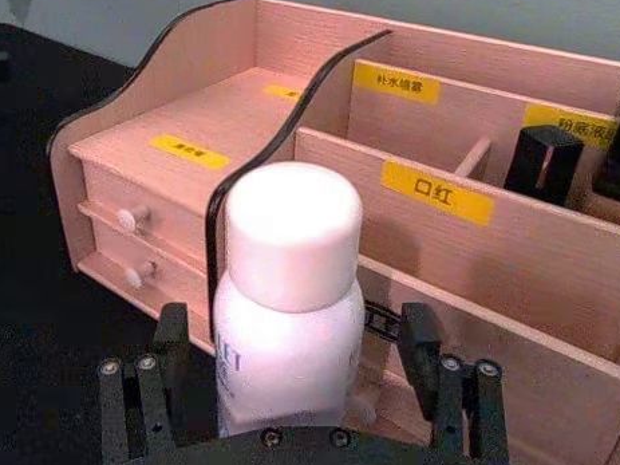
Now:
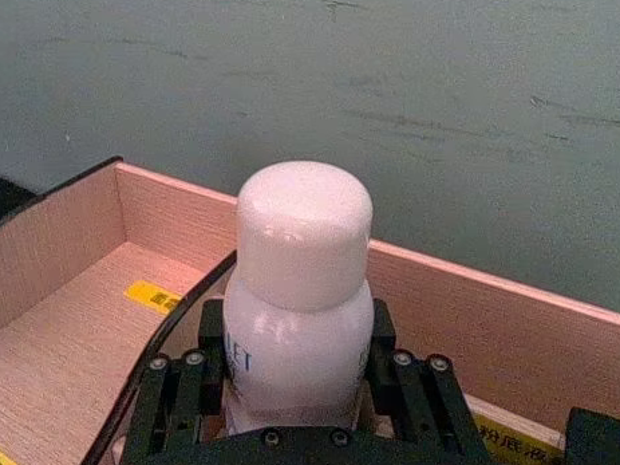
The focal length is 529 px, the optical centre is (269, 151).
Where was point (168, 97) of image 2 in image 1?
out of view
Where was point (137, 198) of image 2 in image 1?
[272, 25]
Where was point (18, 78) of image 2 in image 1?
out of view
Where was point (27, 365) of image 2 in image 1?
[203, 116]
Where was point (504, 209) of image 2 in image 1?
[569, 42]
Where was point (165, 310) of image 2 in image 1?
[298, 99]
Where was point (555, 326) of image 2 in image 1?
[611, 83]
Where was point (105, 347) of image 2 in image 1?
[258, 113]
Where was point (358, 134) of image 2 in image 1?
out of view
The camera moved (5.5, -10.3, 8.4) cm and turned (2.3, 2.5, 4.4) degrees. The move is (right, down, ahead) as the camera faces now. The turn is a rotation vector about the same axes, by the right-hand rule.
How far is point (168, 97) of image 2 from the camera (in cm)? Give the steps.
In image 1: out of view, so can't triangulate
Estimated depth ≈ 38.5 cm
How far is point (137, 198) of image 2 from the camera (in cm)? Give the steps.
In image 1: (272, 25)
Lens distortion: small
With the camera's turn undone = (272, 25) rotated by (-2.3, -2.5, -4.4) degrees = (240, 48)
Shift in y = 48 - 198 = -150 px
Pixels from centre = 48 - 151 = -103 px
Depth = (focal length · move down - pixels from centre · move ahead) / shift = (529 · (-10.3) - (-103) · 8.4) / (-150) = (-5448.7 - (-865.2)) / (-150) = -4583.5 / (-150) = 30.6 cm
